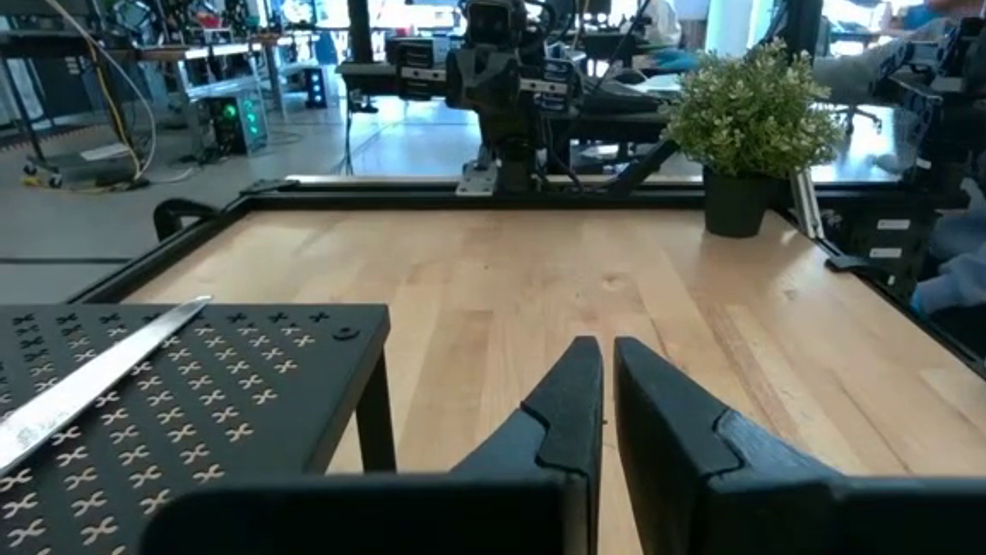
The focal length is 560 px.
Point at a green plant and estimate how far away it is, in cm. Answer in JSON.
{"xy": [747, 127], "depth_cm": 57.9}
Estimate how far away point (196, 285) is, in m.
0.540
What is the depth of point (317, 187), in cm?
80.7
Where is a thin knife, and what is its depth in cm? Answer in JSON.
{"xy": [47, 413], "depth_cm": 15.4}
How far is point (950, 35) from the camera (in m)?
0.695
